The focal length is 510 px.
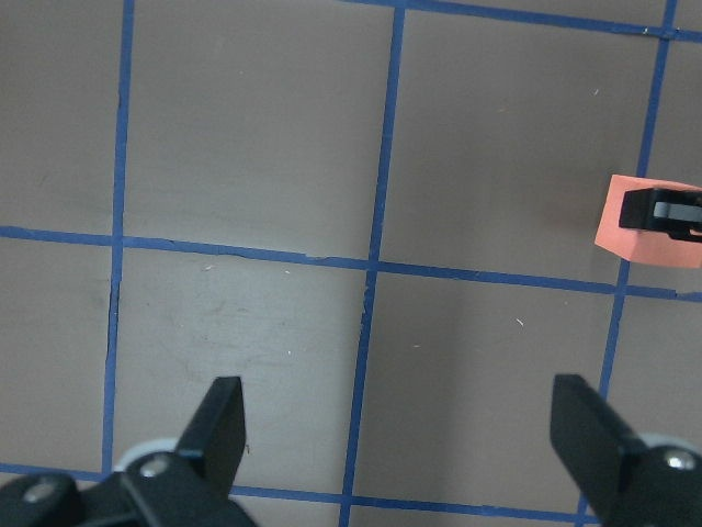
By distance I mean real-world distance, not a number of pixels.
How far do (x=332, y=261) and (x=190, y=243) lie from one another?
0.444 feet

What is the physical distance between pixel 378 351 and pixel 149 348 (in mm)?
222

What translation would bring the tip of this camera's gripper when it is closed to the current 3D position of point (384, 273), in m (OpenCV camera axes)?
(0.012, -0.027, 0.330)

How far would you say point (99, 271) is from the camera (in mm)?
486

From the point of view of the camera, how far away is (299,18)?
0.46m

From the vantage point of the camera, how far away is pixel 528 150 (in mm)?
477

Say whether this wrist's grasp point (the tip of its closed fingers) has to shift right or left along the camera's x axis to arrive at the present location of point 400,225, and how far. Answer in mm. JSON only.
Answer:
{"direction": "right", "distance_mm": 27}

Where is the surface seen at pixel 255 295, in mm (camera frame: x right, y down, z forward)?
(-100, 32, 491)

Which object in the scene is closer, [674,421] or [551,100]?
[551,100]

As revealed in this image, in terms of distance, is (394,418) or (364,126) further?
(394,418)

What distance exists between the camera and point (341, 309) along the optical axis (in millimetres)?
493

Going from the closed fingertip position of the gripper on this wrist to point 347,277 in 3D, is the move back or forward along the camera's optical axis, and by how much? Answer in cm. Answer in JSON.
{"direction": "forward", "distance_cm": 33.0}

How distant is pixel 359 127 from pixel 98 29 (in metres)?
0.25

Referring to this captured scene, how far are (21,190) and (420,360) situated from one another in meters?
0.41

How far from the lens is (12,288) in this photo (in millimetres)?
486

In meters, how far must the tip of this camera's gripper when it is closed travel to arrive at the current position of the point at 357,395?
0.36

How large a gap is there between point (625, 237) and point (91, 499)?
0.43 meters

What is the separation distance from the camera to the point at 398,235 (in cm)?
48.5

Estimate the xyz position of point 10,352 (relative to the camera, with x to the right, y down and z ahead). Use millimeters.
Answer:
(-338, 88, 494)

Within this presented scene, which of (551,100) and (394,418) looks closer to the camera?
(551,100)

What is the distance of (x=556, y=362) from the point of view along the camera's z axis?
1.648 ft

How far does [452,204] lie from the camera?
0.48 metres

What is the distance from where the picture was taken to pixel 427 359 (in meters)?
0.50

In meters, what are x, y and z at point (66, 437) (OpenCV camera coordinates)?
(-0.290, 0.173, 0.506)

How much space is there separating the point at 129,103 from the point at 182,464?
0.45 metres
